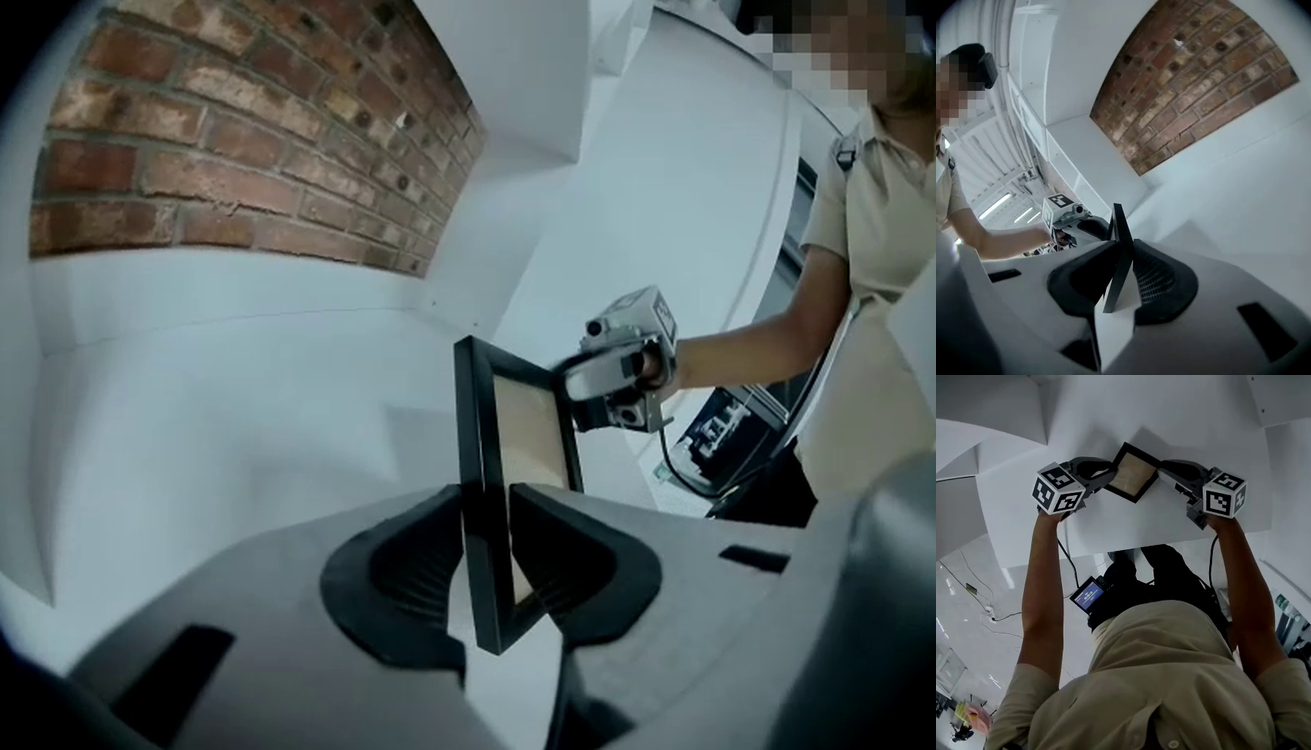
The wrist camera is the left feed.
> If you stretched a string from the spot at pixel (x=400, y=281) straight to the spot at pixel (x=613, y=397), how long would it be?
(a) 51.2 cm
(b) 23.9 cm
a
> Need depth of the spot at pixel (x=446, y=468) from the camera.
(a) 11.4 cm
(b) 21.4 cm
b
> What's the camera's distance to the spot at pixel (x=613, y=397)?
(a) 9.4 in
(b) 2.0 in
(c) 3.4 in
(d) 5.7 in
a
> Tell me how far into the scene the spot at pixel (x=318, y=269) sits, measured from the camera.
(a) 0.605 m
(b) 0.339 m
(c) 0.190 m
b
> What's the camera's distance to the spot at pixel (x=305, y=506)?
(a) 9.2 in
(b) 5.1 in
b
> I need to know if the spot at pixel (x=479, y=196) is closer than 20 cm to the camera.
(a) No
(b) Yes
a
